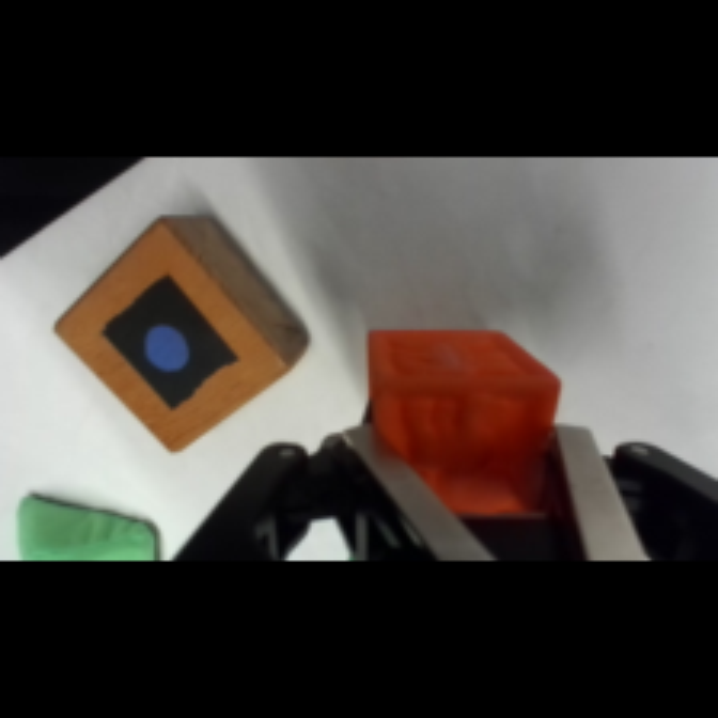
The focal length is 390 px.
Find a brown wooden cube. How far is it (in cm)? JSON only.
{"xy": [184, 328], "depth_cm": 17.6}
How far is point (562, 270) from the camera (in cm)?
18.3
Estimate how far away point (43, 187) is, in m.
0.200
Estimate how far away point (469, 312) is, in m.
0.194
